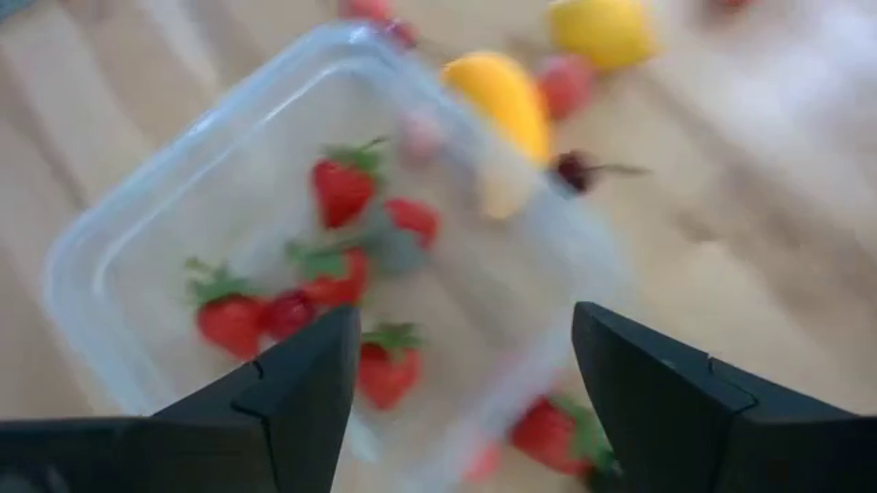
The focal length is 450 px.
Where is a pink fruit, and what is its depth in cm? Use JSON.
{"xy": [565, 74], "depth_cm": 23.9}
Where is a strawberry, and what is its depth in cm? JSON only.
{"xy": [388, 375], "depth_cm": 19.9}
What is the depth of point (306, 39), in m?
0.276
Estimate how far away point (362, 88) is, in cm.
26.6
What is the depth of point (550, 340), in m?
0.227
